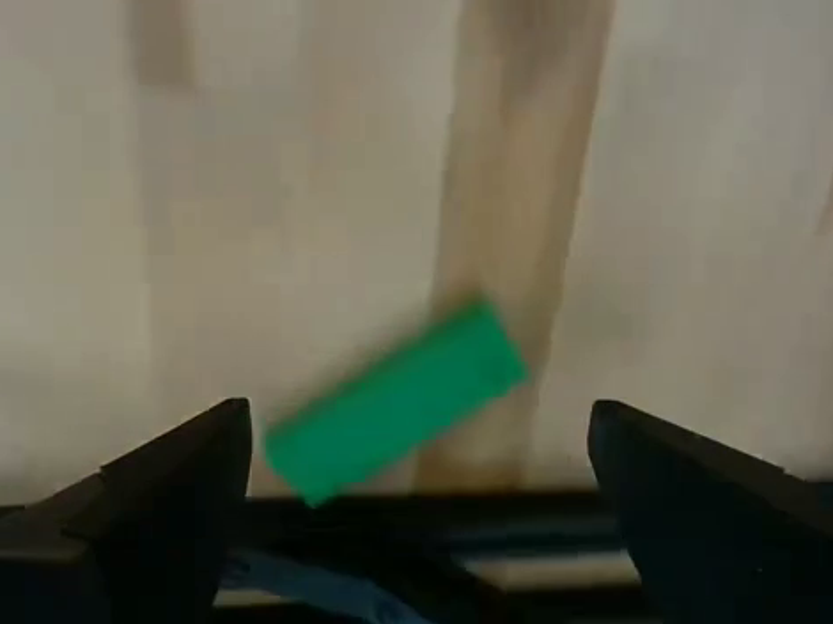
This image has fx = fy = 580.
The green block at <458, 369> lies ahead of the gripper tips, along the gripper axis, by 3in.
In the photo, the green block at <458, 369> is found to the right of the gripper.
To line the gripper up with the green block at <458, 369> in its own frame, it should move 1in to the right and 1in down.
